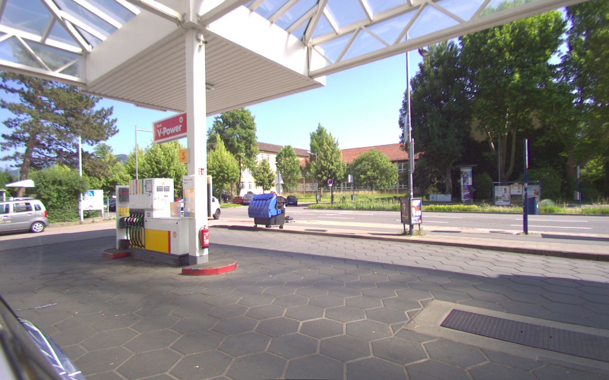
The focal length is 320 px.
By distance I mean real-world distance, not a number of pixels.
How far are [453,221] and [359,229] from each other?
25.7 ft

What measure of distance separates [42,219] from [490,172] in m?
46.4

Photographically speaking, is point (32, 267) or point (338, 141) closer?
point (32, 267)

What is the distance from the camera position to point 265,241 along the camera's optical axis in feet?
34.1

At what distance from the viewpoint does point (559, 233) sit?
39.4 feet

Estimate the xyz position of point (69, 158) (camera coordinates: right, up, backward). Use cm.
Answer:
(-2139, 274, -2937)

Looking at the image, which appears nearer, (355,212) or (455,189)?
(355,212)

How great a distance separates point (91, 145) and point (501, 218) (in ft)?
102

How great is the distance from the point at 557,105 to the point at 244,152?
199ft

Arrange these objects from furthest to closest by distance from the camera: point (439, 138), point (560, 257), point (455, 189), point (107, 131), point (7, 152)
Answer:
1. point (455, 189)
2. point (439, 138)
3. point (107, 131)
4. point (7, 152)
5. point (560, 257)

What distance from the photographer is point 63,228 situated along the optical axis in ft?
59.3

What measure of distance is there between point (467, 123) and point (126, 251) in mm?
46076

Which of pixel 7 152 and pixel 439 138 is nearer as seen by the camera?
pixel 7 152

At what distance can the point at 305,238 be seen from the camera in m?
10.7

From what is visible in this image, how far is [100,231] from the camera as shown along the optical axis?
1573cm

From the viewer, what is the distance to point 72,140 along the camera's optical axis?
77.0 ft

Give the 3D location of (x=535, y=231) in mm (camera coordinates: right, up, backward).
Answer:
(9769, -1710, -13126)

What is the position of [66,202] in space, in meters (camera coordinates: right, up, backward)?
(-14.03, -0.78, -19.04)

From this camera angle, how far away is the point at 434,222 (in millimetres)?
18498

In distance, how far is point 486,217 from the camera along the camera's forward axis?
67.0 feet

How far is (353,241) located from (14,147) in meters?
26.1

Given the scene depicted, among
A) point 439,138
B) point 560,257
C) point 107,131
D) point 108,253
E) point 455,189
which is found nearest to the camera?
point 560,257

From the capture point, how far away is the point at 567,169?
3664 cm
